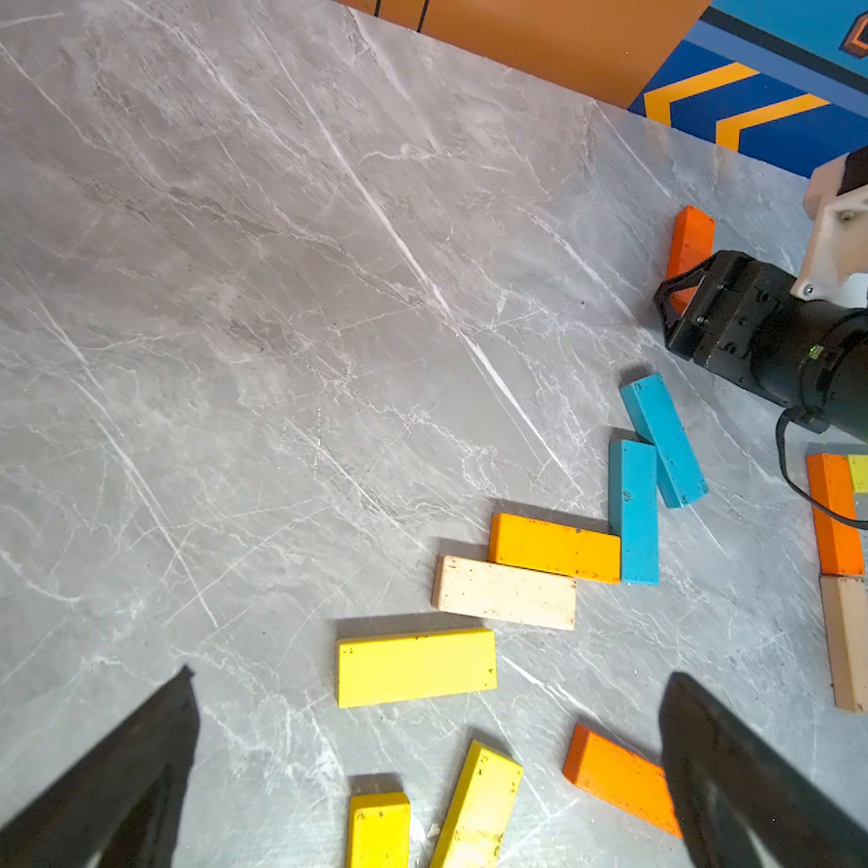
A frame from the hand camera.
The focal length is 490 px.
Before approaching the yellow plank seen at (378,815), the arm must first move 1.1 in left and 7.2 in down.
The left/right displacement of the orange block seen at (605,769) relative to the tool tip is 3.9 in right.
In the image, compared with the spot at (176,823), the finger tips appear higher.
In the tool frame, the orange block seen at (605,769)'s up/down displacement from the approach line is 8.1 in down.
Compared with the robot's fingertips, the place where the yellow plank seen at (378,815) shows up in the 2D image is lower.
